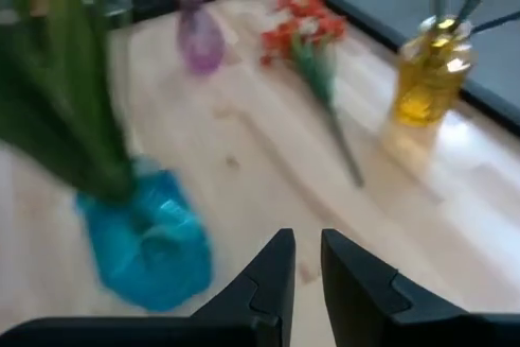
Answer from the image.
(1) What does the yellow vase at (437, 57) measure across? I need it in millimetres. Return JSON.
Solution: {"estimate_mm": 65}
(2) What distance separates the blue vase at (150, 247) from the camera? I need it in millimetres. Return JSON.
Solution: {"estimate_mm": 202}
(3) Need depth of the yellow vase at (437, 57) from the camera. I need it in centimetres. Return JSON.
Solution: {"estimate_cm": 33}
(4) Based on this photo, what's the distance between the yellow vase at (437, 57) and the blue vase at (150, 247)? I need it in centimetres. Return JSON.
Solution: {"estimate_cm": 30}
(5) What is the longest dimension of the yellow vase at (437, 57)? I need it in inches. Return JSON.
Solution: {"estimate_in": 4}
